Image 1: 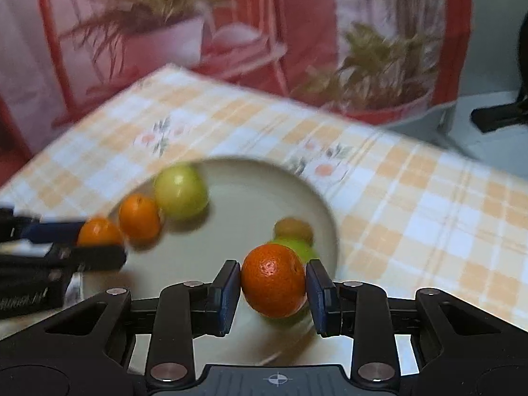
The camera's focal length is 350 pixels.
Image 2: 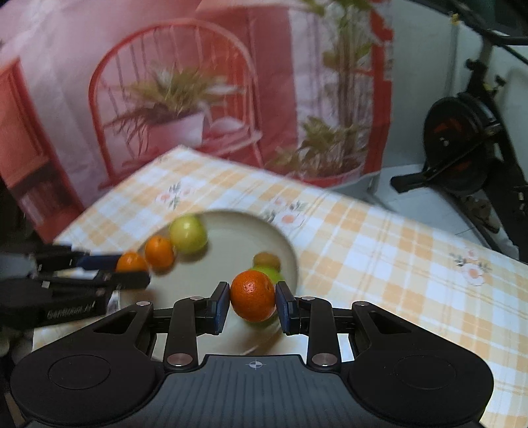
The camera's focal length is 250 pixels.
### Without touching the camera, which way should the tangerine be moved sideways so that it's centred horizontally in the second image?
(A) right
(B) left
A

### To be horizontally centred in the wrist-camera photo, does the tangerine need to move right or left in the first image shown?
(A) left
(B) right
B

